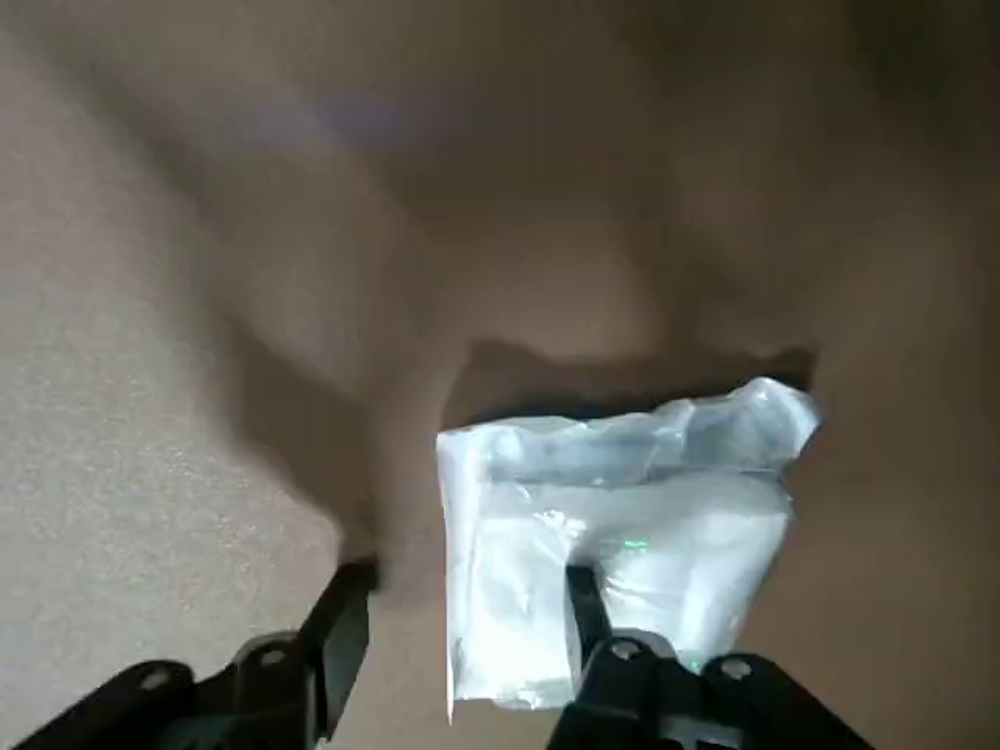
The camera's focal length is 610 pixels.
Report fingertip-to-shiny packet at (657, 549) range. Round it.
0.05 m away.
